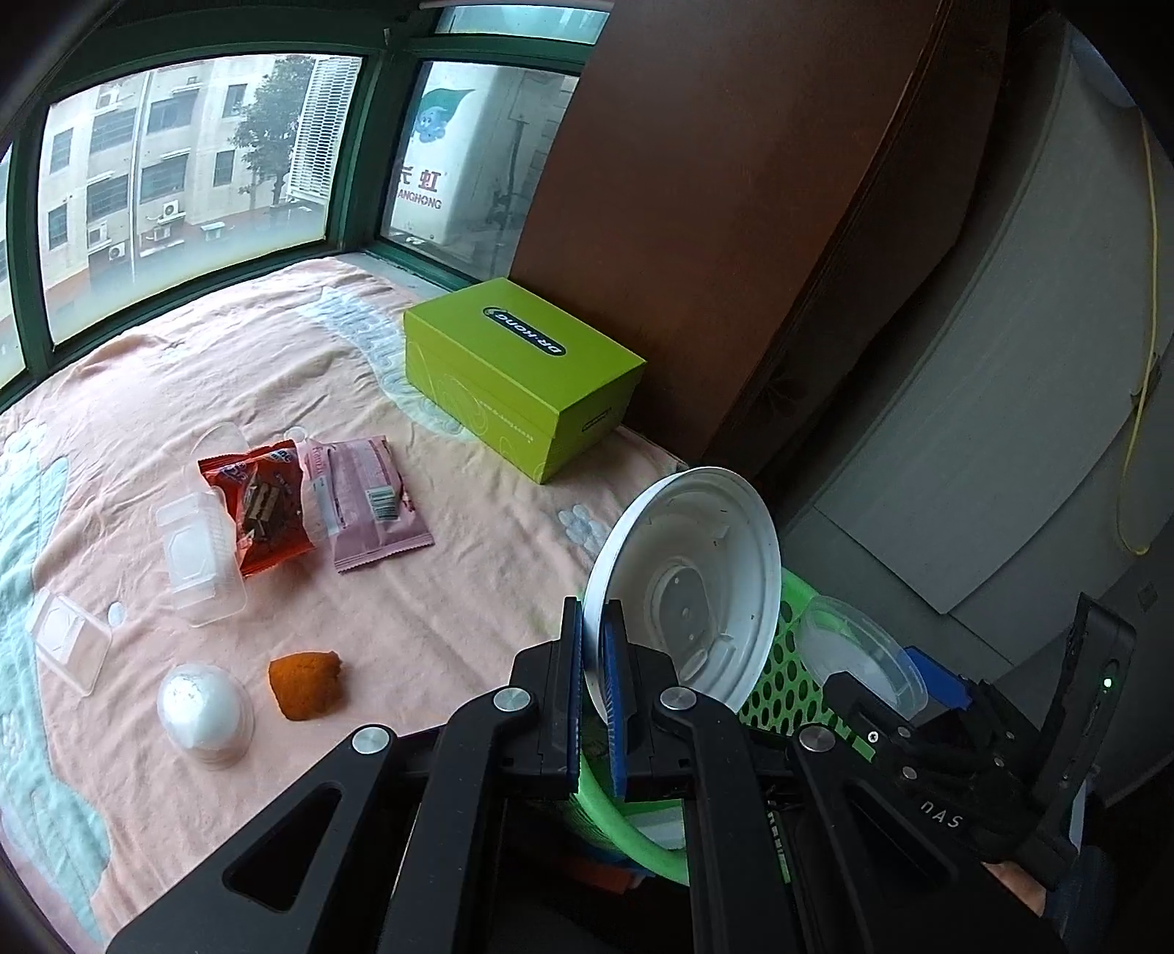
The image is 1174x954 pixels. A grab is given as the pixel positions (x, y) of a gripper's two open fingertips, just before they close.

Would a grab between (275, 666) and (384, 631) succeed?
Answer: No

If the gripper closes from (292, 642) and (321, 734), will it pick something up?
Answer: Yes

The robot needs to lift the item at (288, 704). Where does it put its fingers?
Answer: [[300, 645], [323, 728]]

